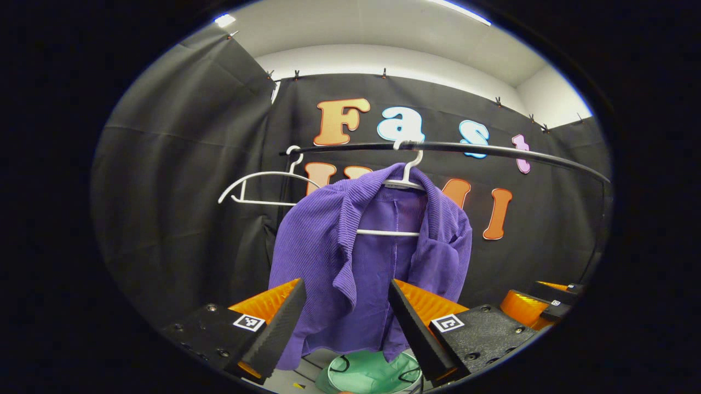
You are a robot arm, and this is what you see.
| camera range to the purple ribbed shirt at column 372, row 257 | 30.3 cm |
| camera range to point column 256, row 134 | 77.1 cm |
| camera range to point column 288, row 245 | 23.7 cm |
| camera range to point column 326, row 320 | 25.1 cm |
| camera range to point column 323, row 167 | 78.8 cm |
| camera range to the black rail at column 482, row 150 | 20.2 cm |
